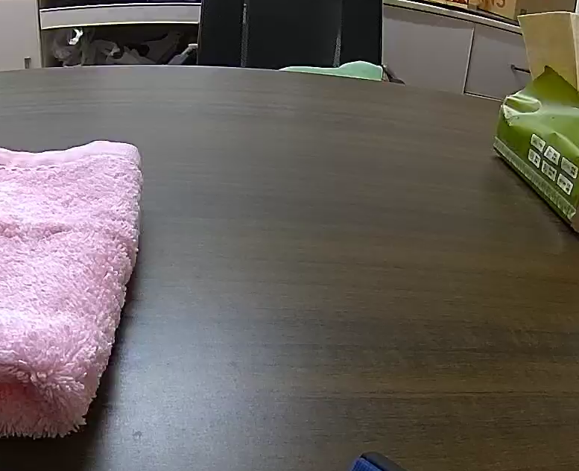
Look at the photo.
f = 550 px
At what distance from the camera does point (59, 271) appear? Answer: Depth: 18 centimeters.
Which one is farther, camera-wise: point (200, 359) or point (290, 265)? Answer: My answer is point (290, 265).
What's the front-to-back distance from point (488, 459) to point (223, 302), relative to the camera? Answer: By about 5 centimeters.
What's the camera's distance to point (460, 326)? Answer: That's 23 centimeters.
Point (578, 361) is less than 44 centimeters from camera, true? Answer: yes
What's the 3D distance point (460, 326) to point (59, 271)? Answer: Just about 16 centimeters.
